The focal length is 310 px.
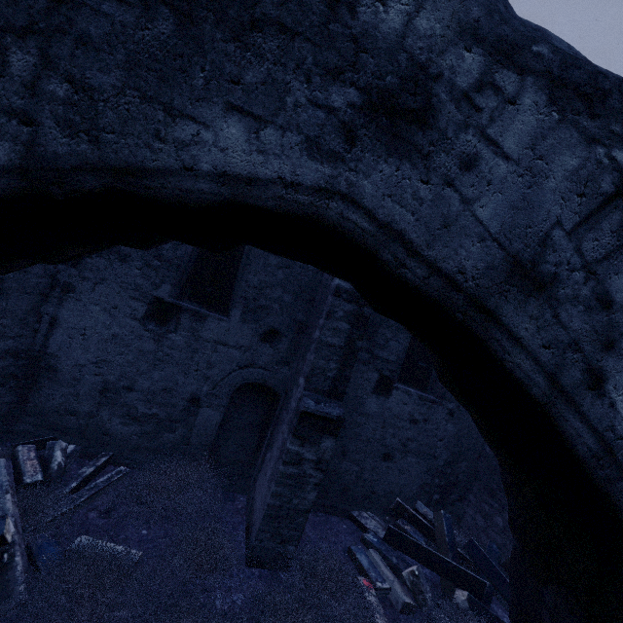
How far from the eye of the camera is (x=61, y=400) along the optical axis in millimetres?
4840

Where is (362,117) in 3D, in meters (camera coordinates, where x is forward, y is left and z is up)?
(1.20, -0.20, 0.75)

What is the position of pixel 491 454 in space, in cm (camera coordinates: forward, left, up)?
(612, -353, -280)

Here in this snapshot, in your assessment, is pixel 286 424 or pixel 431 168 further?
pixel 286 424

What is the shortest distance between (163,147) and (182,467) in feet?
16.5

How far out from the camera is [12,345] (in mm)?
4480

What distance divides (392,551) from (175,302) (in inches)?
214

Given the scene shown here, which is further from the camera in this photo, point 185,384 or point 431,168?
point 185,384

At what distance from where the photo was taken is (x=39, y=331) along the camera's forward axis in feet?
15.5

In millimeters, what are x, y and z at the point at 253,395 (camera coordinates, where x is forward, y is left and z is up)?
(5426, 1009, -1467)

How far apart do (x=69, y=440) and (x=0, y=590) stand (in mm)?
2452

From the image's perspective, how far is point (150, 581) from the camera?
127 inches

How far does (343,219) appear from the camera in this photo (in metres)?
1.23

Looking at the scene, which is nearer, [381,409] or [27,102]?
[27,102]

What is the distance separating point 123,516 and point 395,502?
446cm

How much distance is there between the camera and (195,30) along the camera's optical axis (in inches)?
44.5

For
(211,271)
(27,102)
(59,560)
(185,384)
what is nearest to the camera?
(27,102)

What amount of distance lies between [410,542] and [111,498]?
14.9 feet

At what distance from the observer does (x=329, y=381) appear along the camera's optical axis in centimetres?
439

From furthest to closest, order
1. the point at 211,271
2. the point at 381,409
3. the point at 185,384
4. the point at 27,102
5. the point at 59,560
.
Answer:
the point at 381,409 > the point at 211,271 > the point at 185,384 > the point at 59,560 > the point at 27,102

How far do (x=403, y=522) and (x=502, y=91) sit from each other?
6416mm

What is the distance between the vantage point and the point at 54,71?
1.09 m

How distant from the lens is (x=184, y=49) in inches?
44.6
